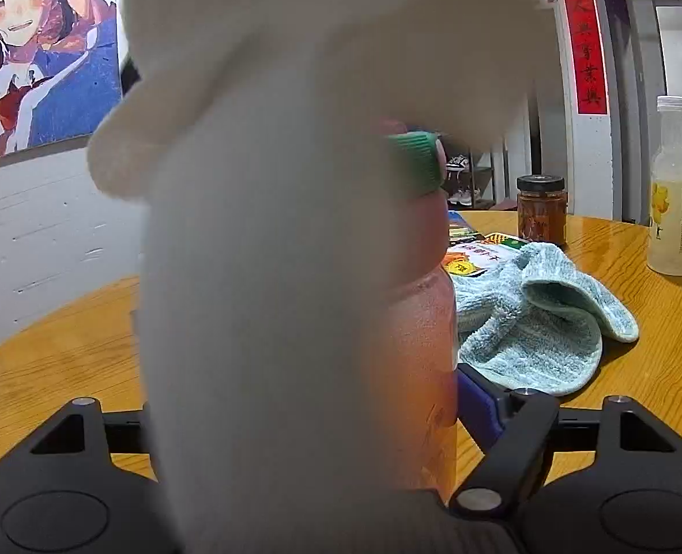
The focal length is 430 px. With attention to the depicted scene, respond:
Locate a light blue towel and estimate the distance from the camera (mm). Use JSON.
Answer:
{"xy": [531, 323], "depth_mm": 287}

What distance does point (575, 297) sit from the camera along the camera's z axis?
0.273 m

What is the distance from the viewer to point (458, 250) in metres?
0.548

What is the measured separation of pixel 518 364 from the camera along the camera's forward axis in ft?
0.861

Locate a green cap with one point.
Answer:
(413, 164)

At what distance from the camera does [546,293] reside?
0.286 metres

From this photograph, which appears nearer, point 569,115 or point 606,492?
point 606,492

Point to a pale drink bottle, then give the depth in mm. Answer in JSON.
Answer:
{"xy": [675, 196], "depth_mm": 359}

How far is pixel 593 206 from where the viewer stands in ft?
7.548

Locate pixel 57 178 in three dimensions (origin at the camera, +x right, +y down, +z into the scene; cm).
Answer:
(-101.3, -34.6, 125.0)

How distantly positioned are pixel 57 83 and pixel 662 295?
67.58 inches

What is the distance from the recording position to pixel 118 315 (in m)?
0.487

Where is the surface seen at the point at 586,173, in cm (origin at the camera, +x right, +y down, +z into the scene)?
(151.0, -64.2, 227.5)

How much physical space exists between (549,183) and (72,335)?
0.630 m

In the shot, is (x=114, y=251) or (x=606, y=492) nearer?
(x=606, y=492)

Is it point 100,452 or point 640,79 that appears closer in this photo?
point 100,452

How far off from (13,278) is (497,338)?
5.178 feet

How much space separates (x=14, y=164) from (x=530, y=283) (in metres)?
1.589

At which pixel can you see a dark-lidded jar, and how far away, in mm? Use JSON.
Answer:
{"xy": [542, 213], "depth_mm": 512}

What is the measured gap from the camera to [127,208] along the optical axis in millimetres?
1438

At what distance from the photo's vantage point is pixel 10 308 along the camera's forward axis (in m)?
1.203

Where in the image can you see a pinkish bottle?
(424, 357)
